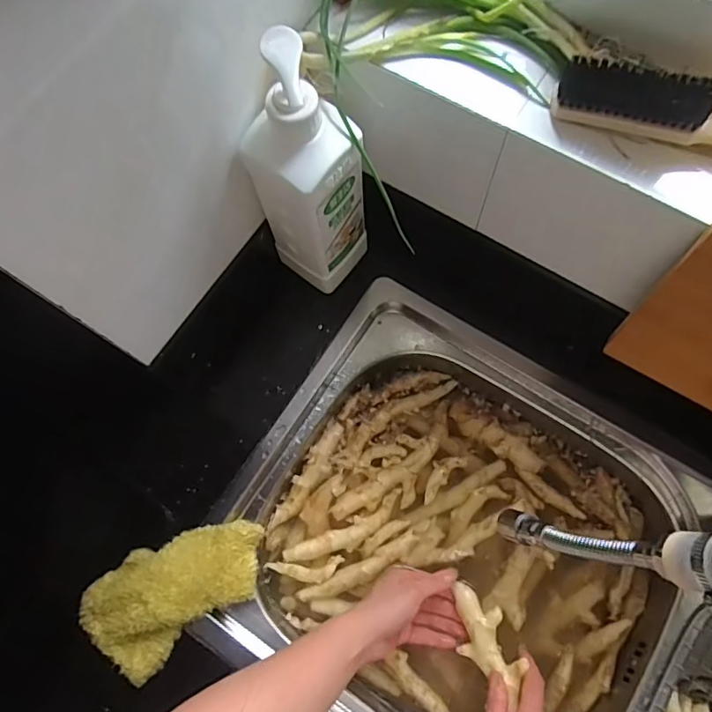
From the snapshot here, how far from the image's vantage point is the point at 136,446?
55.2cm

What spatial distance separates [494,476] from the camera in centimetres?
59.4

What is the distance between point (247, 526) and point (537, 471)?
1.066ft

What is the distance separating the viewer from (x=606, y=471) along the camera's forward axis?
1.920ft

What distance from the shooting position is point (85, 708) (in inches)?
18.97

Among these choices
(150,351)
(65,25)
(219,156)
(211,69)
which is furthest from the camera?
(150,351)

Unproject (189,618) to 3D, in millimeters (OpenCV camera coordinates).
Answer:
(-154, 243, 486)

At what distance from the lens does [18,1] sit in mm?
236

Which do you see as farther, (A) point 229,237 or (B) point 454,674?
(B) point 454,674

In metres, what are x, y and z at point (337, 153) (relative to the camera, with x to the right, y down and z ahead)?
(-0.014, -0.160, 0.415)

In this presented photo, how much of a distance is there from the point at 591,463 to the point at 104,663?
539 millimetres

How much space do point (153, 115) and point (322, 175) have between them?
0.413 feet

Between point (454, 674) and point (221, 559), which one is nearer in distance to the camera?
point (221, 559)

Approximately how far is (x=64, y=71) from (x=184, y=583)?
0.418m

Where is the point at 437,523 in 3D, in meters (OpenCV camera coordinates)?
(0.092, 0.189, 0.590)

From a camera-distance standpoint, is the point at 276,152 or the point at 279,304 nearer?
the point at 276,152

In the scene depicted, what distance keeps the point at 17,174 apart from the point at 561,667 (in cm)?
62.3

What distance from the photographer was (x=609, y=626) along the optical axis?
54.1 cm

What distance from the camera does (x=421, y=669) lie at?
0.540 m

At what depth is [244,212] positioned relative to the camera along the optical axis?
50.2 centimetres

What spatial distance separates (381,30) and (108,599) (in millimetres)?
549

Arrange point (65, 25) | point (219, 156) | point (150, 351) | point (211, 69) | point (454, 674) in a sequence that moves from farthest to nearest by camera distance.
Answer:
point (454, 674), point (150, 351), point (219, 156), point (211, 69), point (65, 25)

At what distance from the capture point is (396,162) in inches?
19.52
